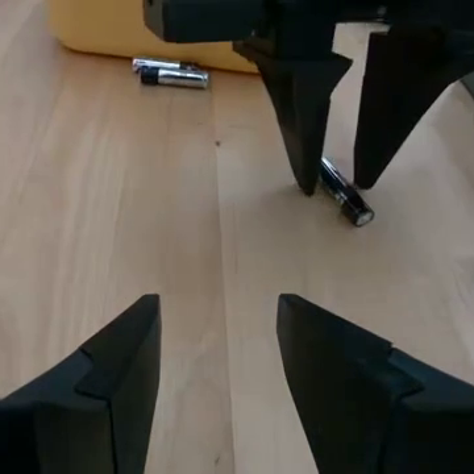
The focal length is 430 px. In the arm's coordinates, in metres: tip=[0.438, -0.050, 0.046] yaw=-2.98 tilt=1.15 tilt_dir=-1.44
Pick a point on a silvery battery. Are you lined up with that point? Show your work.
Silvery battery: pixel (157, 77)
Spot straight below the gripper: (200, 393)
Error right in the image ≈ -0.023 m
Error up in the image ≈ 0.198 m
Image right, in the arm's axes = (cos(yaw), sin(yaw)) = (cos(-2.98), sin(-2.98)) = (-0.987, -0.161)
Image up, in the arm's axes = (-sin(yaw), cos(yaw)) = (0.161, -0.987)
Move = error right · image right + error up · image up = -0.023 · (-0.987, -0.161) + 0.198 · (0.161, -0.987) = (0.055, -0.192) m
Goal = tip + move = (0.438, -0.050) + (0.055, -0.192) = (0.493, -0.242) m
Distance to move = √(0.055² + (-0.192)²) = 0.200 m
Lined up (within 0.02 m)? 0.200 ≥ 0.02, so no
